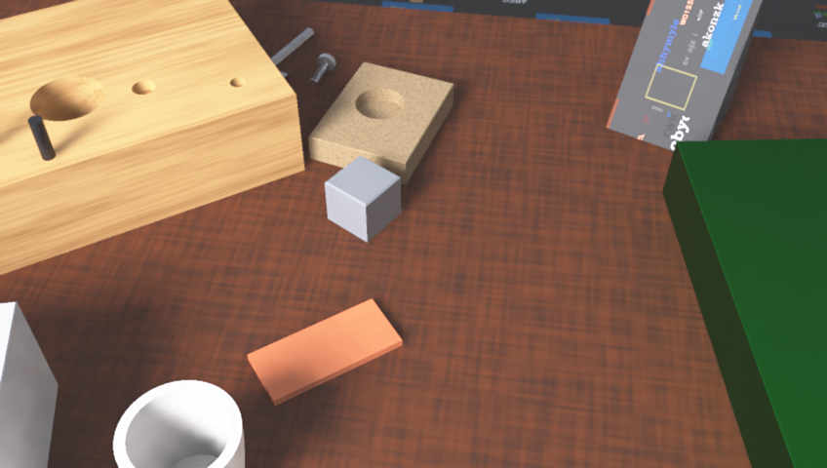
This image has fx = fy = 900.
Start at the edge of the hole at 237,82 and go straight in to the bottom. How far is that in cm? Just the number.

0.5

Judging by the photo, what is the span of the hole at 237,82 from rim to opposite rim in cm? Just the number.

0.9

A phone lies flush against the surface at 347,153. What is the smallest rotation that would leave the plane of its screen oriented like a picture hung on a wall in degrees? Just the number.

1

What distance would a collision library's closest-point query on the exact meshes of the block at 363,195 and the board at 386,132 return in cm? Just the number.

1.4

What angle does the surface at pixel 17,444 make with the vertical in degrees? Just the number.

0

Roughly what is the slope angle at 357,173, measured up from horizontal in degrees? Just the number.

0

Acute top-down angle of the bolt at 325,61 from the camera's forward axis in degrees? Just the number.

19

